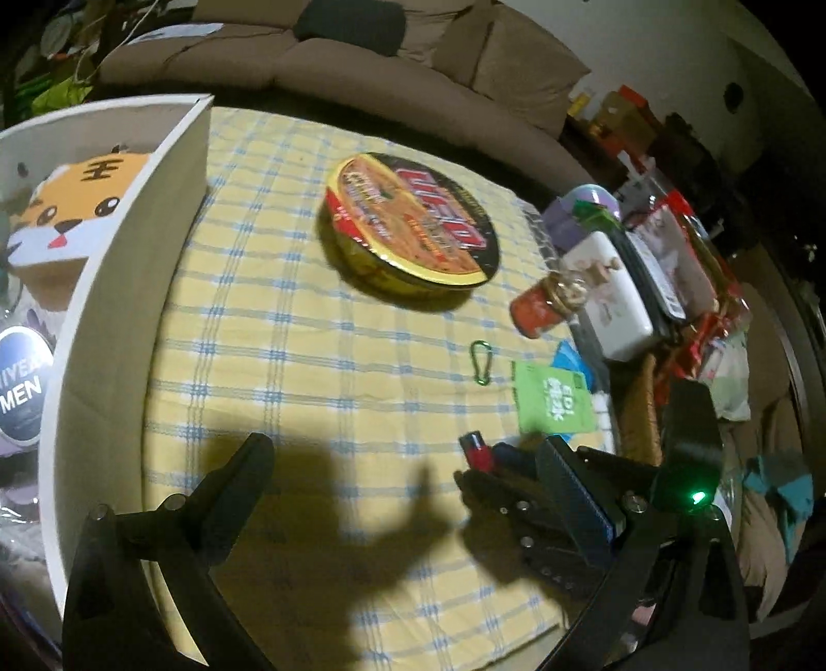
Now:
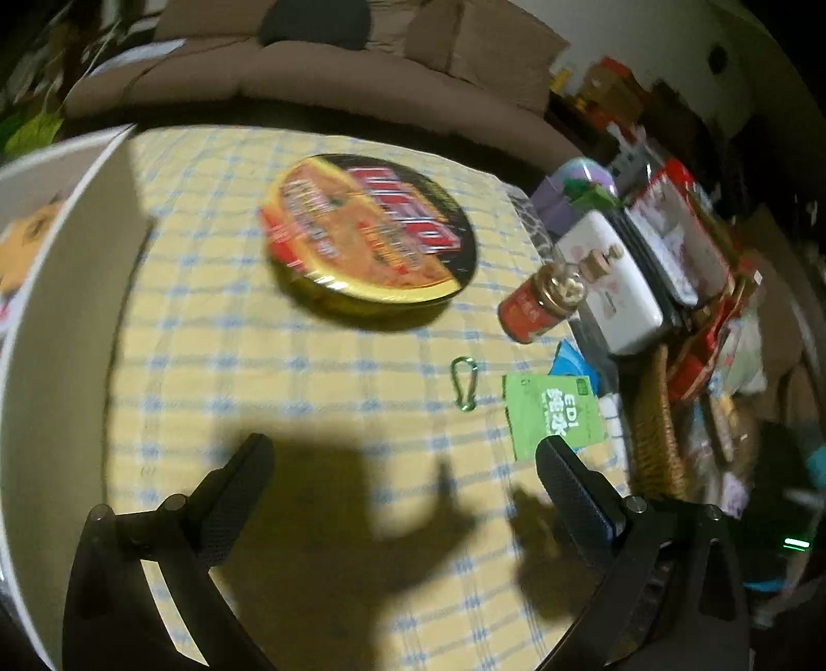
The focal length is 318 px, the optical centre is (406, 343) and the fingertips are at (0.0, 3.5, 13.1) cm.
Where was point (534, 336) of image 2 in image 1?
[540, 332]
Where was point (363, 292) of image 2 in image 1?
[411, 270]
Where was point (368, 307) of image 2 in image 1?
[412, 285]
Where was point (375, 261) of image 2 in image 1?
[420, 248]
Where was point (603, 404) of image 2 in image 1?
[595, 400]
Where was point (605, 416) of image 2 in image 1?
[597, 410]
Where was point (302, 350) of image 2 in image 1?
[349, 316]
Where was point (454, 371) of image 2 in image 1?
[473, 351]
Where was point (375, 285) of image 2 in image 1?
[420, 266]
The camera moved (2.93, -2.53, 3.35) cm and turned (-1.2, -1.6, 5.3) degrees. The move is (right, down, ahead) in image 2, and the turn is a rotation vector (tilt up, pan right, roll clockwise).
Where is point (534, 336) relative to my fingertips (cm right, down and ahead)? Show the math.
Same point in image 1: (540, 332)
Lens distortion: too large to triangulate
Depth ~ 26.8 cm
Right of the camera ~ 11.5 cm
Down from the camera ~ -0.6 cm
From the fingertips = (right, down, depth) - fingertips = (11.5, -0.6, 26.8) - (0.0, 3.5, 13.1) = (11.5, -4.1, 13.7) cm
Between the fingers? no
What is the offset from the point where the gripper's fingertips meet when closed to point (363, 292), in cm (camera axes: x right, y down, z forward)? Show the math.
Same point in image 1: (411, 270)
Lens distortion: small
With the camera's turn undone = (411, 270) rotated by (1.2, 1.6, -5.3) degrees = (413, 262)
Shift in x = 413 - 363 = 50 px
Pixels from centre = 413 - 406 = 7 px
Depth = (focal length * move right - pixels from centre * move ahead) / shift = (318 * 2.93 - 7 * 3.35) / 50 = (931.74 - 23.45) / 50 = 908.29 / 50 = 18.2 cm
Right of the camera = (x - centre x) * depth / focal length = (363 - 406) * 18.2 / 318 = -2.5 cm
Down from the camera = (y - centre y) * depth / focal length = (292 - 343) * 18.2 / 318 = -2.9 cm
From the fingertips = (right, down, depth) - fingertips = (-2.5, -2.9, 18.2) - (0.0, 3.5, 13.1) = (-2.5, -6.4, 5.1) cm
Between the fingers? no
